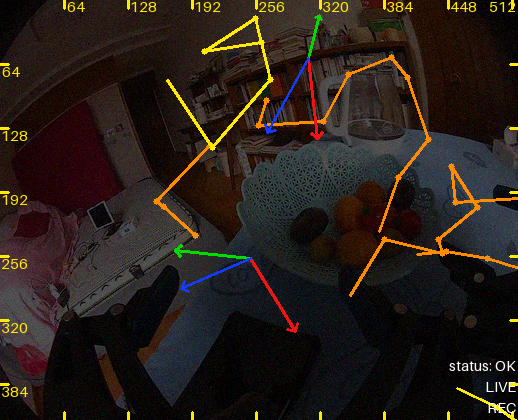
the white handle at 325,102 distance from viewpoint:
33.9 cm
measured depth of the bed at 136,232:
103.3 cm
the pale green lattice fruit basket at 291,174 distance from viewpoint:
26.5 cm
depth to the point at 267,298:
16.4 cm
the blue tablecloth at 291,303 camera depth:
15.7 cm
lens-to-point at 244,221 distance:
17.7 cm
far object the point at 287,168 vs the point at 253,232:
the point at 287,168
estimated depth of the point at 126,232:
105.2 cm
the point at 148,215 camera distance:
120.1 cm
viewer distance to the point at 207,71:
196.8 cm
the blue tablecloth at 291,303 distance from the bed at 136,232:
115.8 cm
